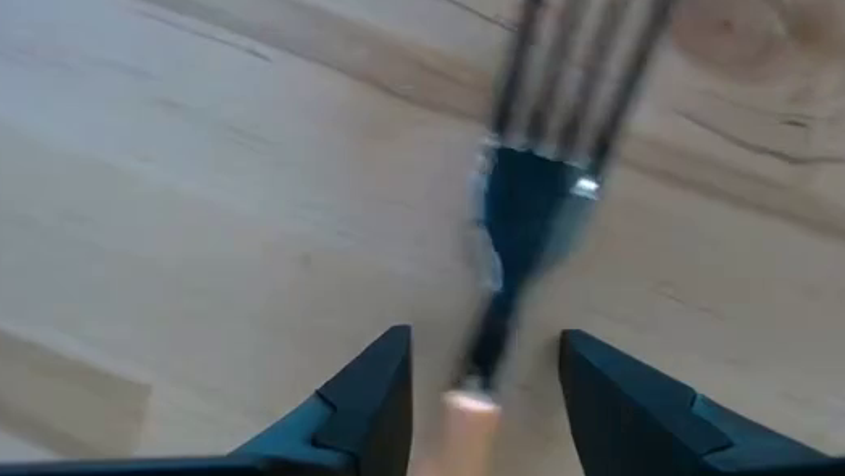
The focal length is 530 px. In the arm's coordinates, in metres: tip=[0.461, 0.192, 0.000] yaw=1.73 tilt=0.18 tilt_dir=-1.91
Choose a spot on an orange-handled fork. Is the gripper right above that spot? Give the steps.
Orange-handled fork: at (489, 355)
Spot straight below the gripper: (501, 344)
Error right in the picture: about -0.002 m
Error up in the picture: about -0.003 m
Picture right, in the arm's axes = (cos(yaw), sin(yaw)) = (cos(1.73), sin(1.73)) = (-0.159, 0.987)
Picture up, in the arm's axes = (-sin(yaw), cos(yaw)) = (-0.987, -0.159)
Move = error right * picture right + error up * picture up = -0.002 * (-0.159, 0.987) + (-0.003) * (-0.987, -0.159) = (0.003, -0.001) m
Goal = tip + move = (0.461, 0.192) + (0.003, -0.001) = (0.464, 0.191) m
Distance to move = sqrt(0.003^2 + (-0.001)^2) = 0.003 m
Lined up (within 0.02 m)? 0.003 < 0.02, so yes
